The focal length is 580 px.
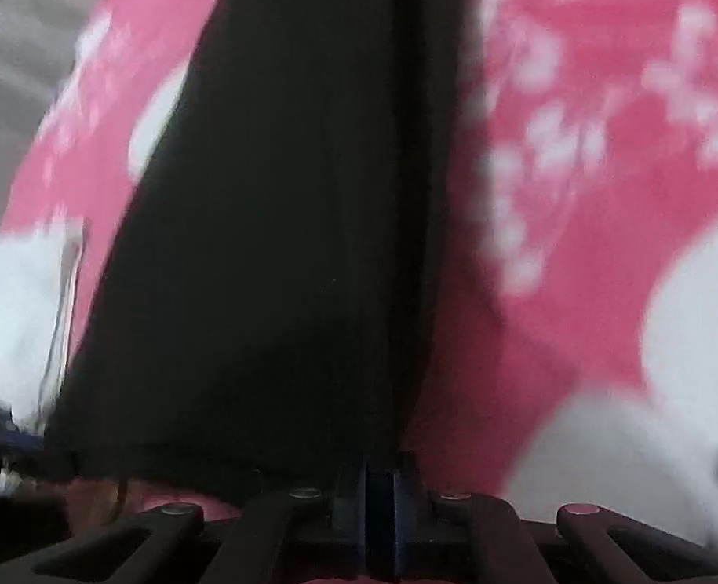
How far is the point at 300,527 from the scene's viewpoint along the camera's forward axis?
0.306ft

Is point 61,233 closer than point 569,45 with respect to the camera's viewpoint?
No

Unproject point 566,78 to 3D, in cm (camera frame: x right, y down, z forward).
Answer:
(7.7, -8.1, 20.0)

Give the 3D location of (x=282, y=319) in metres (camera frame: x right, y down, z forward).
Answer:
(-0.025, 0.009, 0.192)

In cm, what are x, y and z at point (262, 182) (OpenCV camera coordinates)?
(-3.8, -4.4, 22.8)

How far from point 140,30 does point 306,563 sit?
61.9 centimetres

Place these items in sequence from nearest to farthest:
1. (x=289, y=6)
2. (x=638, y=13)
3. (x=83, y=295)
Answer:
(x=638, y=13) → (x=289, y=6) → (x=83, y=295)

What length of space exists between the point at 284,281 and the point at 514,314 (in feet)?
0.255

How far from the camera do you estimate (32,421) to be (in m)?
0.411

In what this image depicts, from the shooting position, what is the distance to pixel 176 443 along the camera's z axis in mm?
200

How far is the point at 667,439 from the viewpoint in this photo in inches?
5.67

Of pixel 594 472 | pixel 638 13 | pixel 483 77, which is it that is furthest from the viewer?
pixel 483 77

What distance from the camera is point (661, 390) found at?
0.149m

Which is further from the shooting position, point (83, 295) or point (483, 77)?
point (83, 295)

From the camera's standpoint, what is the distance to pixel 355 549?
91mm

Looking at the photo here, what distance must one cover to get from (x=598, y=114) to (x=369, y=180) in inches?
3.32

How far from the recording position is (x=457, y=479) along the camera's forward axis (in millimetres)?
183

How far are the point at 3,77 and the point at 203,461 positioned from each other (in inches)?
61.50

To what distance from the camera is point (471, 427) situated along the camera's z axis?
186mm

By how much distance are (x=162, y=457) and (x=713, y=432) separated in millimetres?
184

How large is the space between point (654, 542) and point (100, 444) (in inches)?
9.14

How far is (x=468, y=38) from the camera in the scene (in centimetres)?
23.8

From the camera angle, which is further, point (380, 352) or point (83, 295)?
point (83, 295)
